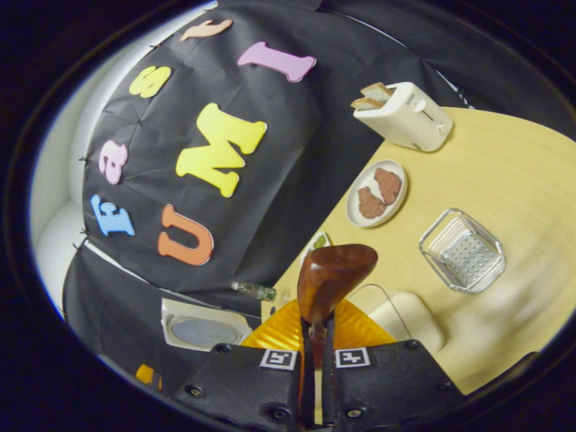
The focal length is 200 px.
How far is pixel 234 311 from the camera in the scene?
0.97 metres

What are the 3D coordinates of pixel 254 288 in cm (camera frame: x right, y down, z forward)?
(-12.2, 27.9, 60.6)

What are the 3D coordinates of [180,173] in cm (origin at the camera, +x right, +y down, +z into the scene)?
(-46.6, -20.7, 71.4)

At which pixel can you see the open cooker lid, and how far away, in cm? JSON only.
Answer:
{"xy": [205, 329], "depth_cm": 37.2}

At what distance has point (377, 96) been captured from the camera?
13.51 inches

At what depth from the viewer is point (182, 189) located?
0.74m

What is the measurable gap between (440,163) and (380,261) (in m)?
0.28

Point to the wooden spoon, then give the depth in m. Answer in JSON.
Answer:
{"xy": [335, 273], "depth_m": 0.072}

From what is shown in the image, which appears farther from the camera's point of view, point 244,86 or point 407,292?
point 244,86

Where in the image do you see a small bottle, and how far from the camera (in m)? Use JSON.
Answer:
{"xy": [253, 291], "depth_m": 0.602}

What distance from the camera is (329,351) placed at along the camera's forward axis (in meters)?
0.07

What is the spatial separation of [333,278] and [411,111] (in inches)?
14.92

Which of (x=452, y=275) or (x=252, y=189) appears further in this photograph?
(x=252, y=189)

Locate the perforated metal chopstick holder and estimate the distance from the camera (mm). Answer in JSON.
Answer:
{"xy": [462, 250], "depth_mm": 188}

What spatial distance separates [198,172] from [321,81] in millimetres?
627

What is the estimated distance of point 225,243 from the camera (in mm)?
839

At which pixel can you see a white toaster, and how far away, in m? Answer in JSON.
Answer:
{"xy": [404, 114], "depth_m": 0.265}

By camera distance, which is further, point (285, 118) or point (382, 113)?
point (285, 118)

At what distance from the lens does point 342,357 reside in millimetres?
55

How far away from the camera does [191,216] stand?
78.7cm

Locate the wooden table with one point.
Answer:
[527, 174]

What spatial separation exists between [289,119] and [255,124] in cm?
13.0

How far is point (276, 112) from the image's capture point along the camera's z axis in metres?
0.61
